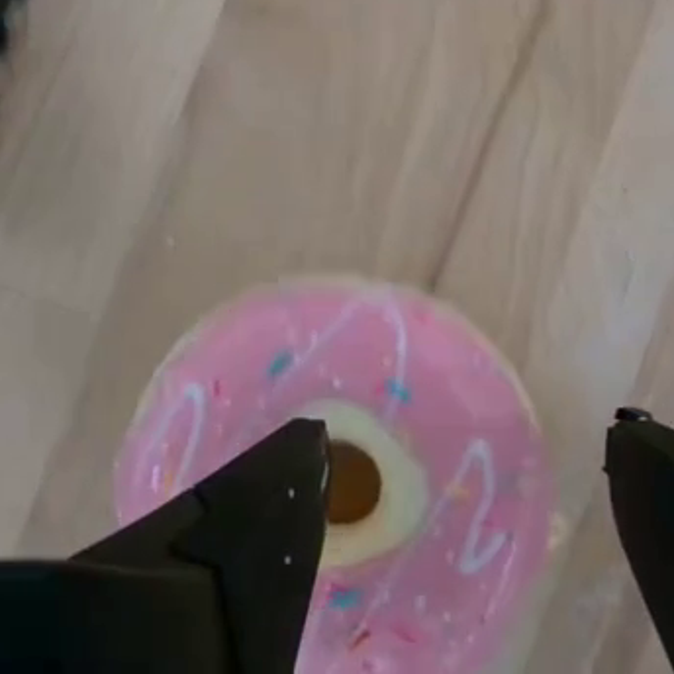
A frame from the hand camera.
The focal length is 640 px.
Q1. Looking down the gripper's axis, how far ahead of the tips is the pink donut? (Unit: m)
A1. 0.012 m

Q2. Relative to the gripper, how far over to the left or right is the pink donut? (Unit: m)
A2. left 0.020 m

